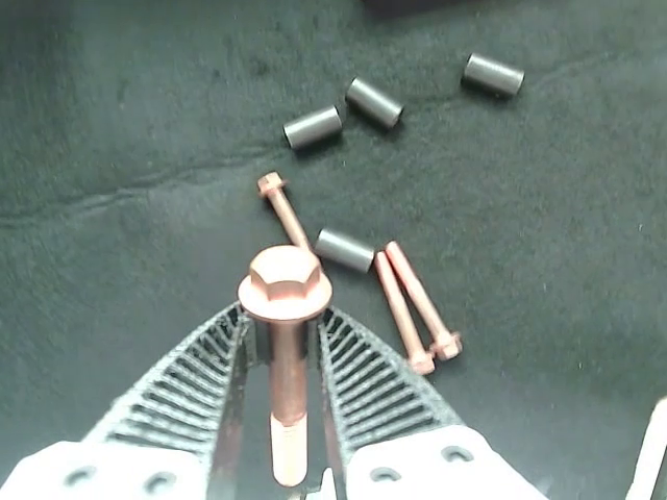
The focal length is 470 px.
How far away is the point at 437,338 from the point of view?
27.6 centimetres

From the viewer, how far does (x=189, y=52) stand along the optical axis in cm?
29.3

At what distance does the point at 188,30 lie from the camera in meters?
0.29

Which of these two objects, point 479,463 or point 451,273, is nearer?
point 479,463

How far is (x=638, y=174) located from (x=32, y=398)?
1.308ft

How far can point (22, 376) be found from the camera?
0.954ft

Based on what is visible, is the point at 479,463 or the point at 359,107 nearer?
the point at 479,463

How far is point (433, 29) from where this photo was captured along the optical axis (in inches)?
11.73

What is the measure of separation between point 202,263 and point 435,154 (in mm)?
157

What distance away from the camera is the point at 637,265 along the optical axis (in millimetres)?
293

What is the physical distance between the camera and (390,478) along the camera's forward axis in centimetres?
7.5

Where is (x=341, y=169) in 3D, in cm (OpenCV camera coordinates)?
(1.1, -4.4, 29.5)

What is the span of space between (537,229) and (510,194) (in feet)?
0.09

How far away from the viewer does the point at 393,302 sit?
11.02 inches

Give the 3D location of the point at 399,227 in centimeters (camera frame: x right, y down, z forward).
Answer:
(4.7, -0.8, 29.5)

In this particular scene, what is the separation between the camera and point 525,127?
0.30m

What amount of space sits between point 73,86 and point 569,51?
1.044ft

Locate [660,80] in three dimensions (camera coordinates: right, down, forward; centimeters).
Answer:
(21.7, -10.3, 30.5)

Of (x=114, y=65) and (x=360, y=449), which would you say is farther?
(x=114, y=65)

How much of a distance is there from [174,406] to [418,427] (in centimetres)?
4.6

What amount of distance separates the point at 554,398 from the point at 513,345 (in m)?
0.04
